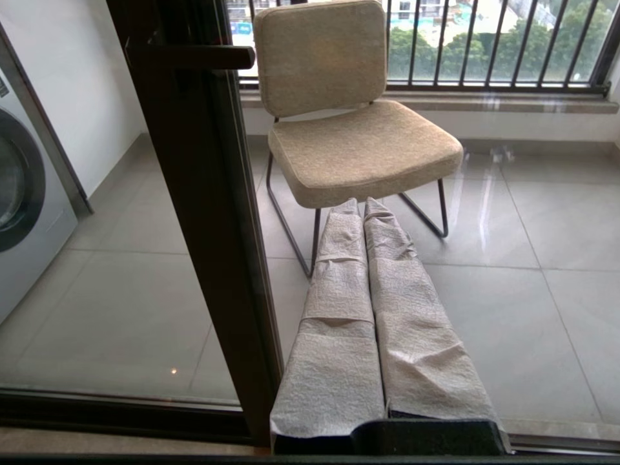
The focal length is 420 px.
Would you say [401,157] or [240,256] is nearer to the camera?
[240,256]

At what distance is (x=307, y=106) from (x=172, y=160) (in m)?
1.215

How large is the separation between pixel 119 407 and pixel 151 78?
969mm

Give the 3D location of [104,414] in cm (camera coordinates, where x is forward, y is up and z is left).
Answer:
(111.8, -48.2, 54.1)

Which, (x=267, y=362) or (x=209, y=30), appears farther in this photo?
(x=267, y=362)

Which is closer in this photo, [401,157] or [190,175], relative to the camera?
[190,175]

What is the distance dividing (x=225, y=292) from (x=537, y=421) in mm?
944

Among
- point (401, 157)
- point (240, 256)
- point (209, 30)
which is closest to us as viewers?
point (209, 30)

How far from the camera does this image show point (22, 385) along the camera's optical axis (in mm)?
1279

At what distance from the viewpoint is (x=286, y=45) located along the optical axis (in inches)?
59.09

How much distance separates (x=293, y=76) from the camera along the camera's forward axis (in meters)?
1.567

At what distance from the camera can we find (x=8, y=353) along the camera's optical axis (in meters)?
1.364

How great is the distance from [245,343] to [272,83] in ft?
3.603

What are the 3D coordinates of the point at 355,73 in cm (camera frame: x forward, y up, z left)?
(163.5, 61.4, -17.7)

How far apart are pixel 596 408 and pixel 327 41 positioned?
1.443 metres

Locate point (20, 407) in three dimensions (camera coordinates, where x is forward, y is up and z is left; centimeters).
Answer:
(115.4, -47.6, 78.3)

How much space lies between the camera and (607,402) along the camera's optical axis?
3.656ft

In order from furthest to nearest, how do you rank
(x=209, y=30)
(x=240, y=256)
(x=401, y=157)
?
(x=401, y=157) → (x=240, y=256) → (x=209, y=30)

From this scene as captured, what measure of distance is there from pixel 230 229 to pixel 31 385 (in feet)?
3.647

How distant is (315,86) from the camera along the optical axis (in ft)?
5.288

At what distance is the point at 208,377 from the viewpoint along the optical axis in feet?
4.040

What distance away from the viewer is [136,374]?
1283mm

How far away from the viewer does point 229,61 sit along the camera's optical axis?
370mm
